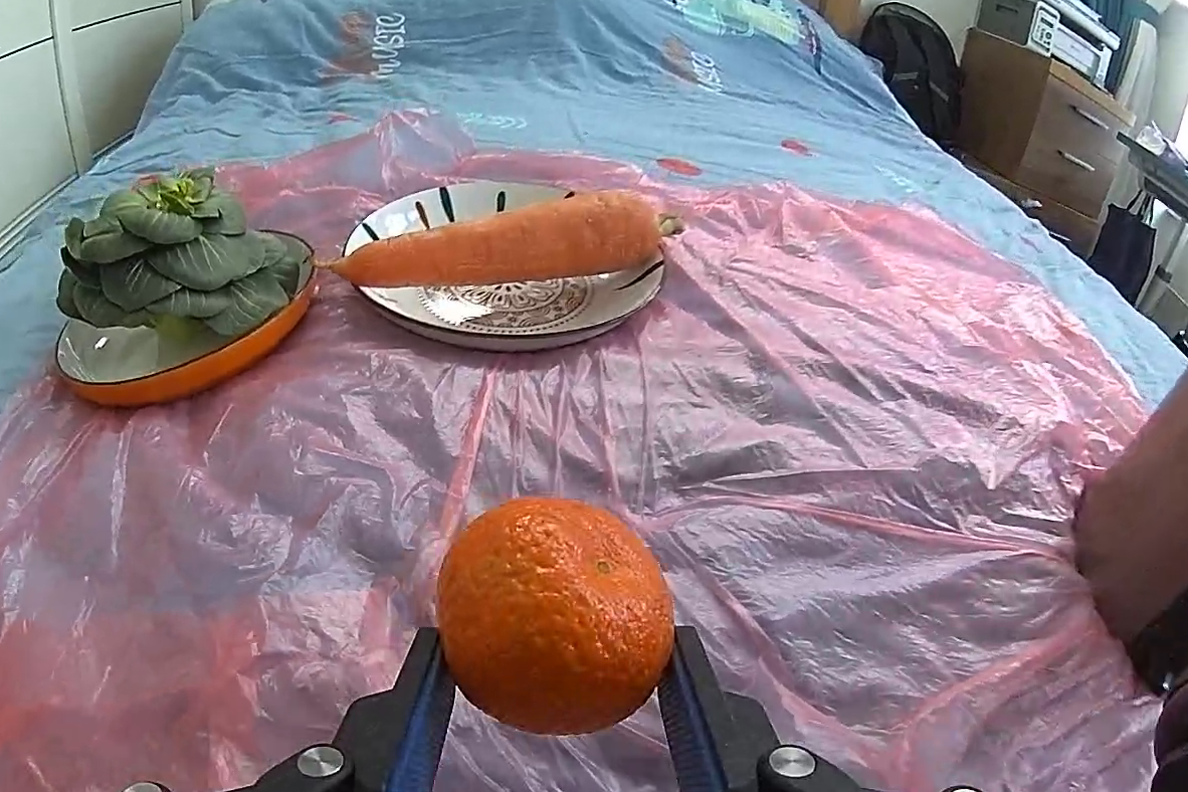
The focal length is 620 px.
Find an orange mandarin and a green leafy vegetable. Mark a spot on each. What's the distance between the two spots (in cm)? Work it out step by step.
Orange mandarin: at (554, 612), depth ≈ 10.0 cm
Green leafy vegetable: at (167, 260), depth ≈ 25.9 cm
Gap in the image plane ≈ 24.1 cm
Depth gap = 25.9 - 10.0 = 15.9 cm
Straight-line distance = √(gap in the image plane² + depth gap²) = √(24.1² + 15.9²) = 28.9 cm
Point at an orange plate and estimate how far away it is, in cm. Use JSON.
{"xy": [187, 381], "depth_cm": 26.2}
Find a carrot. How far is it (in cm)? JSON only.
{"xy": [509, 250], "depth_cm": 31.4}
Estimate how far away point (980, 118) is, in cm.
127.2
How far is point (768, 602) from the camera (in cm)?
21.2
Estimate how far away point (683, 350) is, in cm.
30.6
